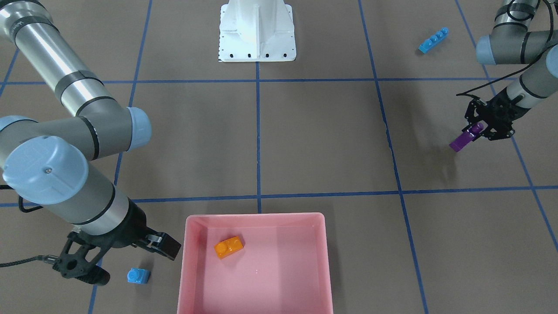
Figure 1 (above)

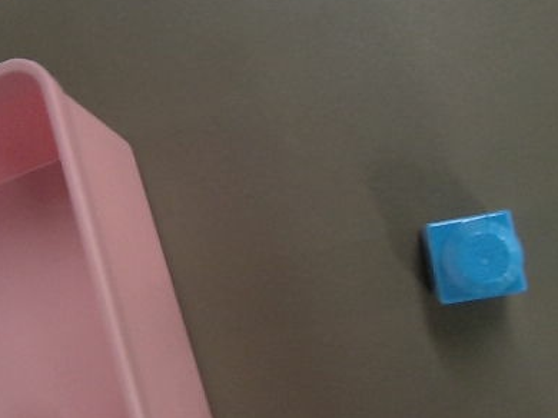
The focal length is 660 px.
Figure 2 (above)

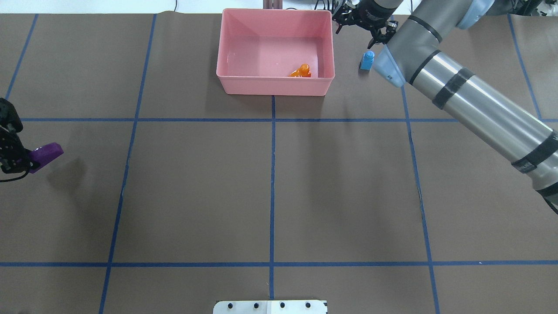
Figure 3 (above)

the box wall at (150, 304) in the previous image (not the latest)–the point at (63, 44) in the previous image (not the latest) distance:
15 cm.
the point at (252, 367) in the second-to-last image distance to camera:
31 cm.
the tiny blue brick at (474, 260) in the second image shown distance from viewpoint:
24 cm.
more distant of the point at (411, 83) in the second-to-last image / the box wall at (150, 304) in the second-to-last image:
The point at (411, 83) in the second-to-last image.
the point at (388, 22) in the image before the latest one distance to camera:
31 cm.
